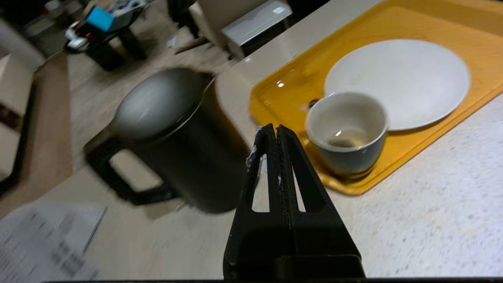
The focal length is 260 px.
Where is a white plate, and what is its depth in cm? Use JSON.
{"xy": [406, 71], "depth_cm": 42.7}
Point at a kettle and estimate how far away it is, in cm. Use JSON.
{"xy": [170, 125], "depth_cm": 27.0}
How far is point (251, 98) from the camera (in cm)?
49.2
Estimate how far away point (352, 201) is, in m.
0.34
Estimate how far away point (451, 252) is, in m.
0.28
